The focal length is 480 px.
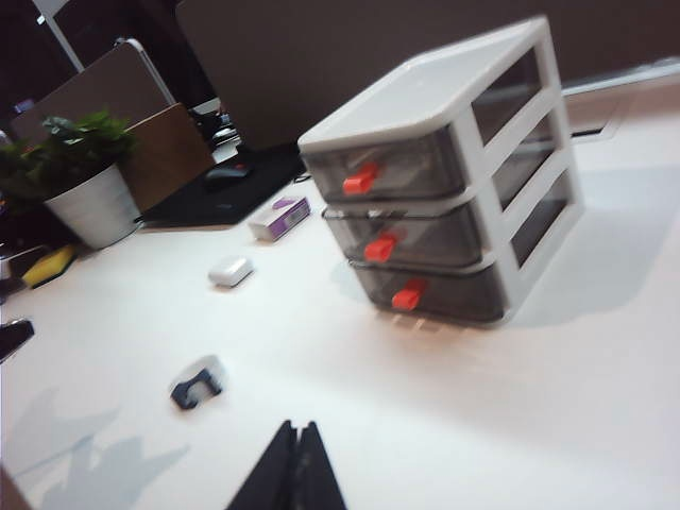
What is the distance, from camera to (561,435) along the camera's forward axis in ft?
0.865

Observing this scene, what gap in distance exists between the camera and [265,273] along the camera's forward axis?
0.592 meters

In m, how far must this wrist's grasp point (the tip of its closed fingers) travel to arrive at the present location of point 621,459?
0.215

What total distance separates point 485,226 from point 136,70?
47.67 inches

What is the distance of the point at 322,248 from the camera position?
1.929ft

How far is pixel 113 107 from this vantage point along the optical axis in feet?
4.577

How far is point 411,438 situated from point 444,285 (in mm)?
107

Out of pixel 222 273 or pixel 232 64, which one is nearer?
pixel 222 273

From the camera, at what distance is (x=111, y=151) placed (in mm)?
1002

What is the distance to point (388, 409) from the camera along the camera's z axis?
1.078 ft

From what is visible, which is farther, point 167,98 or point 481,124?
point 167,98

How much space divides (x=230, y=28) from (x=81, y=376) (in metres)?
0.681

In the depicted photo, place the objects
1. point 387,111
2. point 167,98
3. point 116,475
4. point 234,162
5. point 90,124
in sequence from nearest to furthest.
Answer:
point 387,111 < point 116,475 < point 90,124 < point 234,162 < point 167,98

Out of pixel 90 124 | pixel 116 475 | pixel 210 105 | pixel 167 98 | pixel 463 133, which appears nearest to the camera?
pixel 463 133

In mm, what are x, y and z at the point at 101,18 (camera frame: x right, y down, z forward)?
(-807, -775, 1598)

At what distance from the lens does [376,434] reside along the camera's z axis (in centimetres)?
31.5

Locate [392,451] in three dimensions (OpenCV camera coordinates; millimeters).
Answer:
(29, 122, 299)

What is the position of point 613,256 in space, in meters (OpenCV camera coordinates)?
(0.200, 0.002, 0.363)

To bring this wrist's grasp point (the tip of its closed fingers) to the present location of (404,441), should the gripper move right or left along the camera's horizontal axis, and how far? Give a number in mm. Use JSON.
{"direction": "right", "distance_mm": 45}

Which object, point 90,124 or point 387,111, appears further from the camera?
point 90,124

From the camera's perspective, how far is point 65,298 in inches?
33.04

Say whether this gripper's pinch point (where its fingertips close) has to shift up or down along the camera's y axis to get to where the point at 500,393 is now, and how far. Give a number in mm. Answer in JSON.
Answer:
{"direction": "down", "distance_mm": 50}

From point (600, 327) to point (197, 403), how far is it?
32.4 cm

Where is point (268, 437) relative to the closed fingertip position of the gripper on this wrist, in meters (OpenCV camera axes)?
(-0.048, 0.097, 0.258)

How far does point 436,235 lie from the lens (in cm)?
32.3

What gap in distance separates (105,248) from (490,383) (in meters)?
0.942

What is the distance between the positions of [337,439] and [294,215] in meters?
0.404
